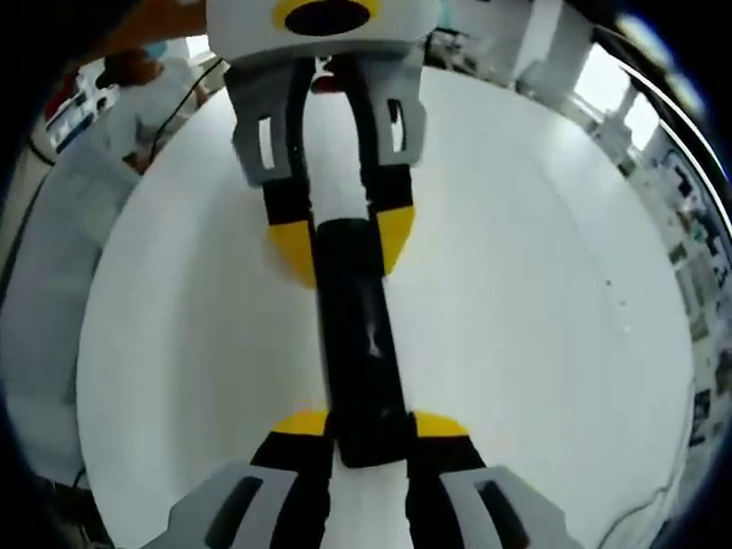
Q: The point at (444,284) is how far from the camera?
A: 164mm.
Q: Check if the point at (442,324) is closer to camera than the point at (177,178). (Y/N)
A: Y.
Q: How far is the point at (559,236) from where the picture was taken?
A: 198mm.
